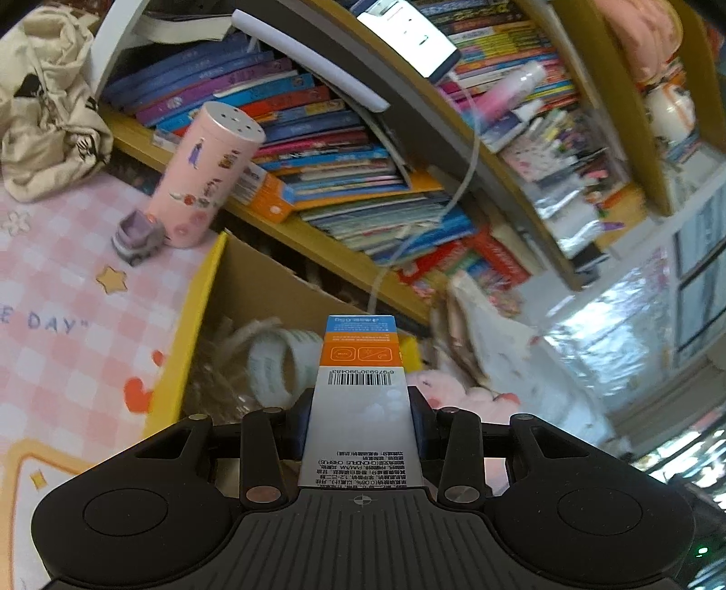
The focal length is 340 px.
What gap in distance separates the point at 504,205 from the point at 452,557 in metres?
0.68

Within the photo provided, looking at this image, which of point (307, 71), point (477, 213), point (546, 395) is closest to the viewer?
point (307, 71)

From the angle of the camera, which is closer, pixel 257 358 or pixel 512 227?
pixel 257 358

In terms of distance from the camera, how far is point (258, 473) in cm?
6.6

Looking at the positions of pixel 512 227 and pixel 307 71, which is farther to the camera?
pixel 512 227

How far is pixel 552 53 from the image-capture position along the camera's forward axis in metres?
0.34

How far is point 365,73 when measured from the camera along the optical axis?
430 millimetres

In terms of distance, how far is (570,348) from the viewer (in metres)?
1.40

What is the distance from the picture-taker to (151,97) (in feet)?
1.10

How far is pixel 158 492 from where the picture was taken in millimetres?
53

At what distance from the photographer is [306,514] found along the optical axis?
5.4 centimetres

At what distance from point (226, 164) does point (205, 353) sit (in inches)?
7.44

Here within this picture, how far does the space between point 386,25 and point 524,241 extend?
498mm

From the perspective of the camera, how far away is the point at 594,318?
4.109ft

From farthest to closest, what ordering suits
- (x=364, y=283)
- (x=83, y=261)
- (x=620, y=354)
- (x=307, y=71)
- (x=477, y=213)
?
(x=620, y=354)
(x=477, y=213)
(x=364, y=283)
(x=307, y=71)
(x=83, y=261)

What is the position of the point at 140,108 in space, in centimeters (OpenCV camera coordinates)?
(-32.2, -29.6, 34.1)

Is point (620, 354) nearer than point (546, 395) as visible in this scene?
No

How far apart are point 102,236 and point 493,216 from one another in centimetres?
64.1

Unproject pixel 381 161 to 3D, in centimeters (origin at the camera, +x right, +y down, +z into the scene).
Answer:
(2.7, -23.5, 48.5)

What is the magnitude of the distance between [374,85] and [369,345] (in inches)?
19.33

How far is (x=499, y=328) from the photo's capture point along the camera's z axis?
679 millimetres

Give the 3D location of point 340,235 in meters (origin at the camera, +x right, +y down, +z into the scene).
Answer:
(-0.041, -0.133, 0.568)

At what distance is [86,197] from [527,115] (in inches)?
23.27
